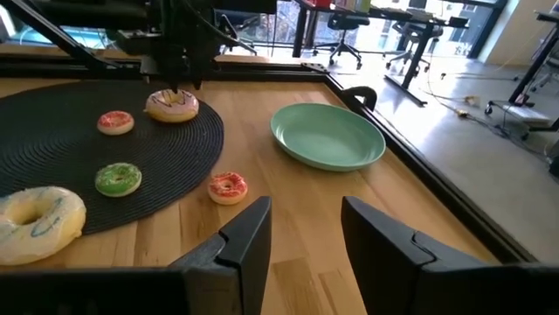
If this photo were mirrored by mistake, on which side of the small red-pink donut at (228, 188) would the green donut at (119, 176) appear, left or right? -> right
Suppose the planner mirrors the frame horizontally. Which side, left or right, holds the green donut at (119, 176)? -> right
